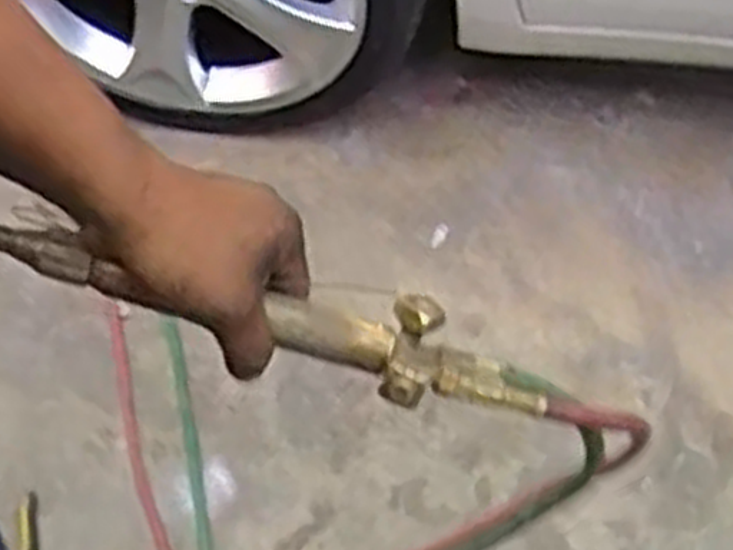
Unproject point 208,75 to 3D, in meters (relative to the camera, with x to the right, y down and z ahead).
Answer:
(-0.221, -0.279, 1.623)

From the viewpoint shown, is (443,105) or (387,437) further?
(443,105)

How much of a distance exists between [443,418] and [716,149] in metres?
0.569

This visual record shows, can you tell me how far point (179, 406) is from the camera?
59.60 inches

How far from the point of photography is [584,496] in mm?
1383

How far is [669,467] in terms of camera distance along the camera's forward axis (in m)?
1.441

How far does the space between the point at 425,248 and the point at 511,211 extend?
138mm

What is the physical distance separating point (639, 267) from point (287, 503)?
576mm

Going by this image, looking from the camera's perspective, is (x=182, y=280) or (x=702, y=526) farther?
(x=702, y=526)

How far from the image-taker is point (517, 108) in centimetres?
166.5

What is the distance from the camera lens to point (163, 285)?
0.579 meters

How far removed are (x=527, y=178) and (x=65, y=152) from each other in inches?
45.88

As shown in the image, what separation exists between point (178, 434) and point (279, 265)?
3.073 ft

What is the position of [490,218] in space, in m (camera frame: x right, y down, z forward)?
(0.175, -0.079, 1.611)

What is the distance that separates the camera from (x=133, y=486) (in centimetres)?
145.2

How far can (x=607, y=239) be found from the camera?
1580 millimetres

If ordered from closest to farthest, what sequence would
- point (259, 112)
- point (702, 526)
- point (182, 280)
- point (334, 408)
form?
point (182, 280), point (702, 526), point (334, 408), point (259, 112)

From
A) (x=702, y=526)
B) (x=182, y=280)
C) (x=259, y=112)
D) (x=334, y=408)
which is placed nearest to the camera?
(x=182, y=280)

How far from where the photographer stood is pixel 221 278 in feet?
1.871

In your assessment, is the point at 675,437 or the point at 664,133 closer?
the point at 675,437

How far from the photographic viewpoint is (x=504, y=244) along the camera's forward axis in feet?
5.250

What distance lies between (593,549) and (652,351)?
28.1 centimetres

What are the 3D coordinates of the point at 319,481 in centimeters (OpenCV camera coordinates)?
(-5.9, 26.5, 145.3)
